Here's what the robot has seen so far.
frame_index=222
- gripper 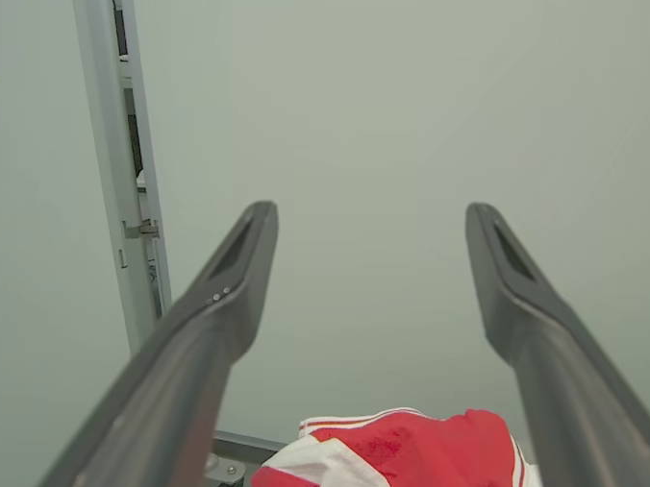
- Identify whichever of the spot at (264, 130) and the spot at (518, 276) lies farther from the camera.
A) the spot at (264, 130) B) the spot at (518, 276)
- A
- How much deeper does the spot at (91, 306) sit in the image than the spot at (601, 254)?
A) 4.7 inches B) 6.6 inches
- B
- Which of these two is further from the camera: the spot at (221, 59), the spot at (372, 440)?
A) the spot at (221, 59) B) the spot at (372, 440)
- A
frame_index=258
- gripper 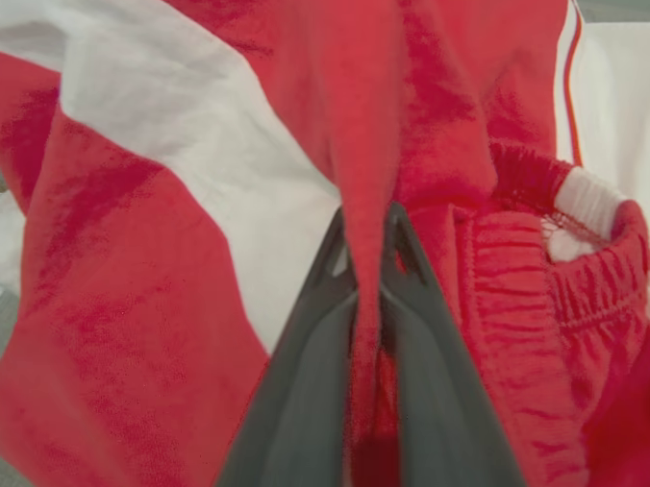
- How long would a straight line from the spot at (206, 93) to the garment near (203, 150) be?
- 0.6 inches
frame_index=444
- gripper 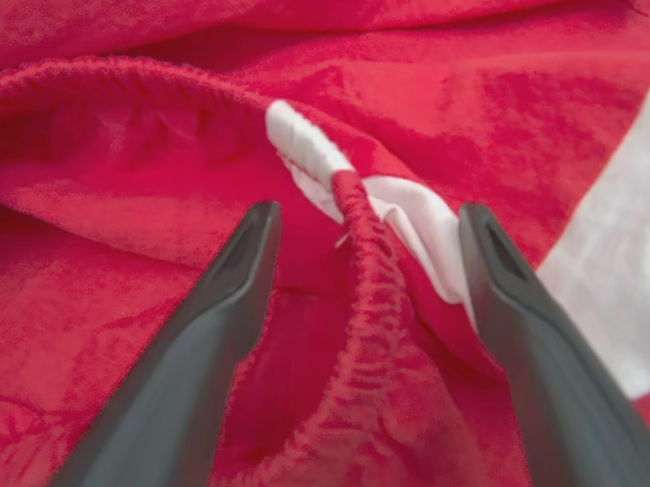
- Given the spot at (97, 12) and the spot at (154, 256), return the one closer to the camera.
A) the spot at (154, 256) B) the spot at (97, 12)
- B
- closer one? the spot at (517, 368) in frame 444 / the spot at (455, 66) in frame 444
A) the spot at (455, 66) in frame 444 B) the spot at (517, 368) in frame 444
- B
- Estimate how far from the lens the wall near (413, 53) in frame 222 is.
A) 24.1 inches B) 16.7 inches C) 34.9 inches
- A
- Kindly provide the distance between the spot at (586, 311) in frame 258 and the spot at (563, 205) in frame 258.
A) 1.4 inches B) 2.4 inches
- A
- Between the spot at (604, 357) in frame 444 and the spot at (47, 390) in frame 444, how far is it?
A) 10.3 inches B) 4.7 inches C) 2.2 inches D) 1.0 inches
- B
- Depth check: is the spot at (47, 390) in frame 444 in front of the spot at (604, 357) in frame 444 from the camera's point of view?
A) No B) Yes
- A
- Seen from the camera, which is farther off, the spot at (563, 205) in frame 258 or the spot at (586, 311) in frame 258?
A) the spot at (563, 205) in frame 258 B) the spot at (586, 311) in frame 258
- A
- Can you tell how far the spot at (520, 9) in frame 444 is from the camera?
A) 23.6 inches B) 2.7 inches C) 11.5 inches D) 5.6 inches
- D
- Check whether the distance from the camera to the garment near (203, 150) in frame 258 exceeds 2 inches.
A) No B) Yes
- B
